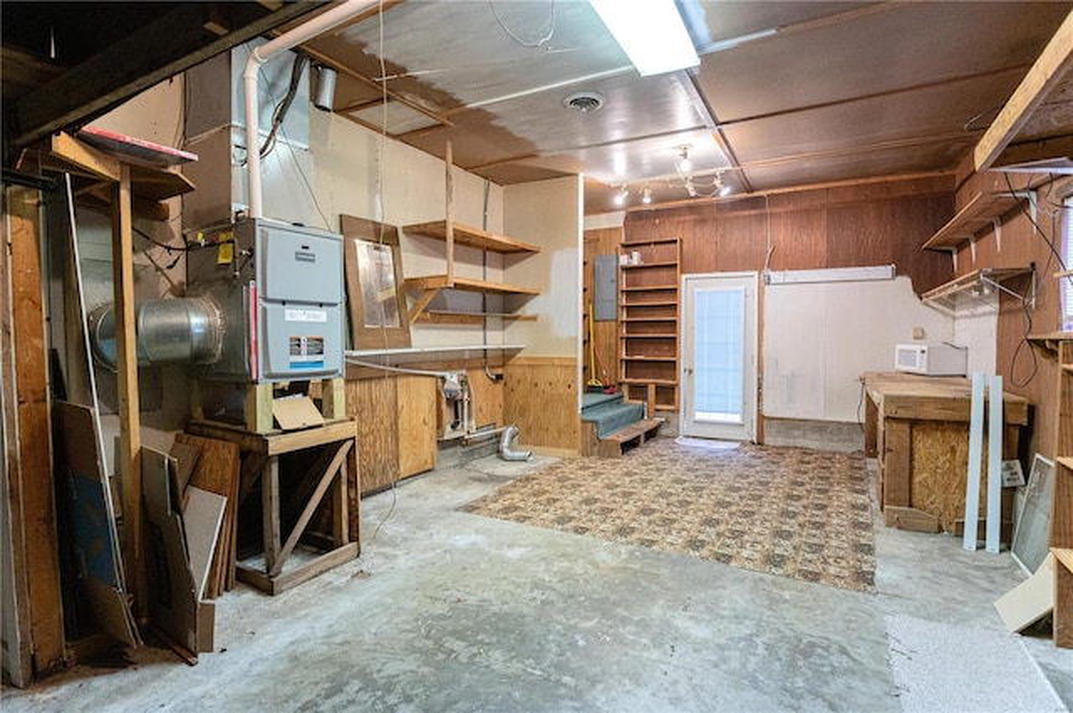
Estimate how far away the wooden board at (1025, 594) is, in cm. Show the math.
Endpoints: (996, 612), (1054, 560)
Actual size ~ 33.4 cm
Size in pixels = sqrt((1054 - 996)**2 + (612 - 560)**2) = 78 px
Focal length ~ 540 px
Depth = focal length * actual size / size in pixels = 540 * 33.4 / 78 = 231.2 cm
